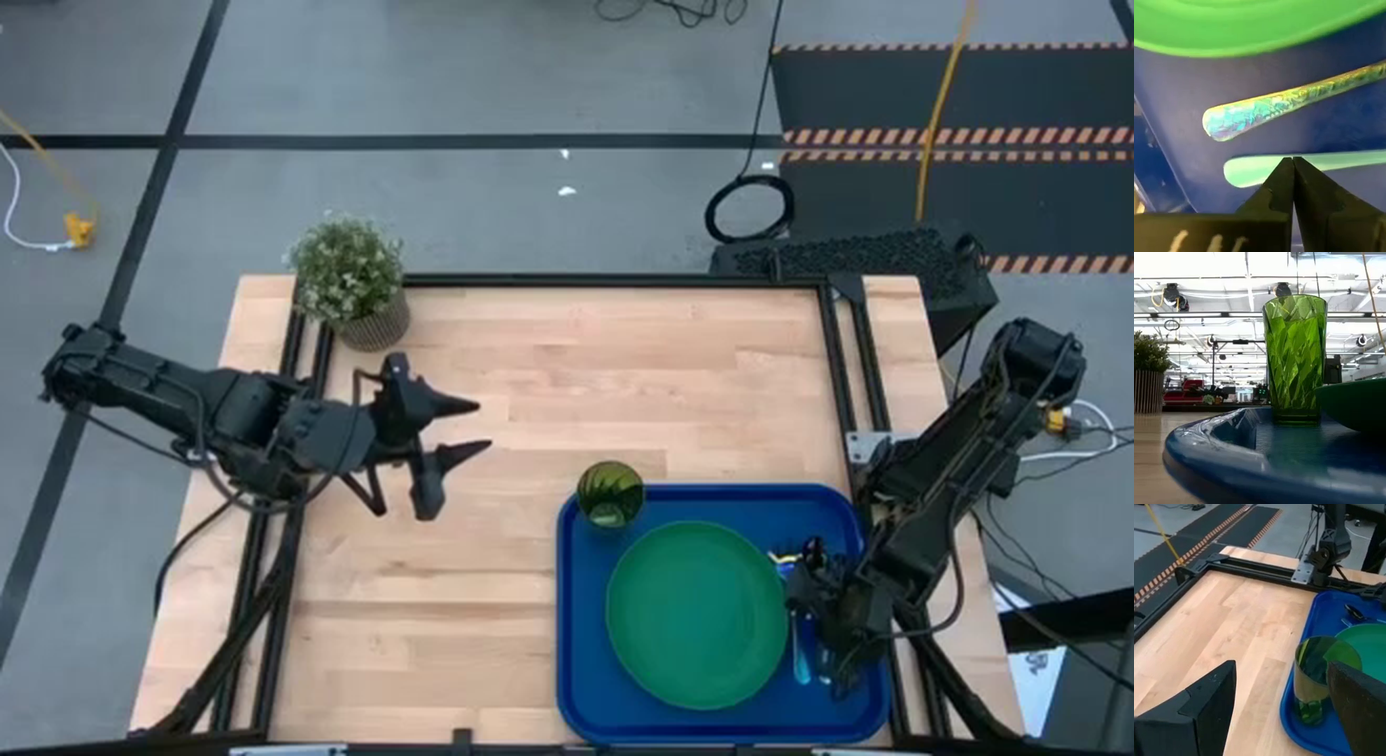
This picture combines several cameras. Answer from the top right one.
**need to line up on the spoon at pixel 1358,160, how much each way**
right 3.5cm, up 0.0cm

**From the wrist cam's point of view, where is the fork at pixel 1324,92 relative to the gripper's aim, horizontally and vertically?**
right 1.5cm, up 3.4cm

**How far must the jaws travel forward to reach the level of the spoon at pixel 1358,160?**
around 0.5cm

